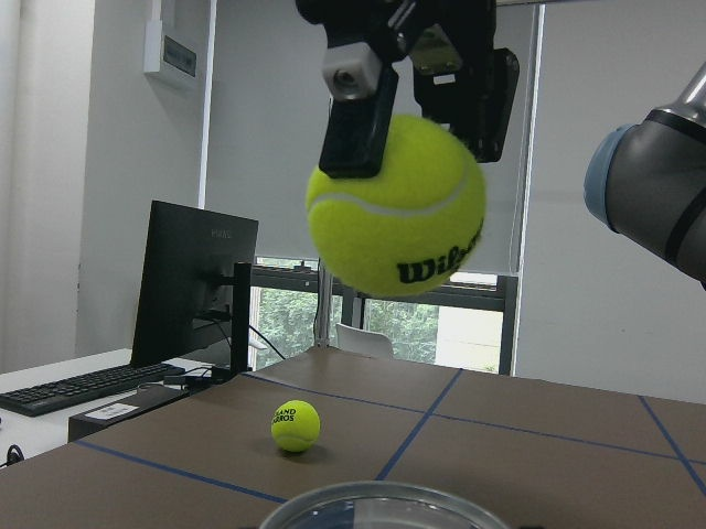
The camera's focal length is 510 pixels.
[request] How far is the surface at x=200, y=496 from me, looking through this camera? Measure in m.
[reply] Roughly 0.567 m from the viewpoint.
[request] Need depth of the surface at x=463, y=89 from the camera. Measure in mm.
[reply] Approximately 232 mm.
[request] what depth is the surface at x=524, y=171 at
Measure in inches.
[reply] 92.6 in from the camera.
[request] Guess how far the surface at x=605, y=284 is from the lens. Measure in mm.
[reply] I'd estimate 2208 mm.
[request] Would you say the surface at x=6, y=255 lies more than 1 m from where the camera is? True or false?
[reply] True
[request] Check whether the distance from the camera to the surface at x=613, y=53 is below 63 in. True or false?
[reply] False
